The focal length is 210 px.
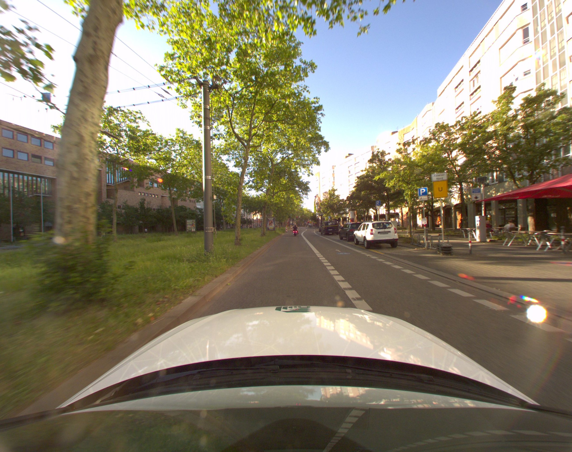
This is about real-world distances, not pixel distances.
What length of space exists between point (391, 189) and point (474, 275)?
15313 mm

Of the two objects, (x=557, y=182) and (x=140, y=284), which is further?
(x=557, y=182)

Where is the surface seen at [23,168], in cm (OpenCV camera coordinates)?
(-4883, -1020, 3914)

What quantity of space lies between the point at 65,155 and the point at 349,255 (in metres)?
9.53

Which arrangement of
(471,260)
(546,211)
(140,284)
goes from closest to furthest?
(140,284), (471,260), (546,211)

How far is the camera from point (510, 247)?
34.0 ft

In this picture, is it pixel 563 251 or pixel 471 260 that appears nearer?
pixel 471 260

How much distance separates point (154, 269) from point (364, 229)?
11097 millimetres

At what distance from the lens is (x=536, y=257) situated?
302 inches

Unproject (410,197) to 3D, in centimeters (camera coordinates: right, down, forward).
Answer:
(790, -177, 1404)

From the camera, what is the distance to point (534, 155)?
11.6 metres

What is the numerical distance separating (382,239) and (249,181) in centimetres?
2549

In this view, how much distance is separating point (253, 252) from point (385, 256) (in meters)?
6.21

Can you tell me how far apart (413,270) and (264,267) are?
4.84 meters

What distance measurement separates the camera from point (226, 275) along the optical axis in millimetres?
5846

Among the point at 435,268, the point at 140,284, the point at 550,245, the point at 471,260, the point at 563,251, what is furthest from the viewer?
the point at 550,245

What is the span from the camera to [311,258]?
918 cm

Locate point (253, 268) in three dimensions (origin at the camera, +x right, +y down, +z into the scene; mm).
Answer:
(-1268, 1507, 7442)

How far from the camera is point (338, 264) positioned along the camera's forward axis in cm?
794

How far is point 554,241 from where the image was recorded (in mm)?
10908

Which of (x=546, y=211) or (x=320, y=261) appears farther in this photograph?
(x=546, y=211)

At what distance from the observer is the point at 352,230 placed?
58.4ft

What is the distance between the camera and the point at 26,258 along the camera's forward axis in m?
10.4
